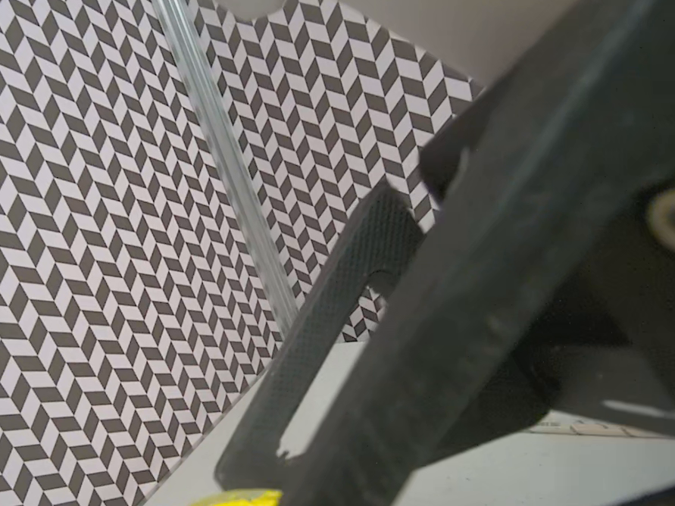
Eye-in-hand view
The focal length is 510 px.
From the camera's point of view, is the spot at (84, 470) or the spot at (356, 151) farther away? Reply in plain English.
Given the spot at (356, 151) and the spot at (84, 470), the farther one from the lens is the spot at (356, 151).
Give me the depth of the spot at (179, 35). Use millimetres. Reply in plain English.
Measured from the camera, the spot at (179, 35) is 749 millimeters away.
quick q: the spot at (35, 388) under 200 millimeters from the cam? (Y/N)
N
Can you measure the spot at (296, 369) to the spot at (35, 388), in millimetres? Reply in plain English.
Measured point to point, the spot at (296, 369) and the spot at (35, 388) are 502 millimeters apart.
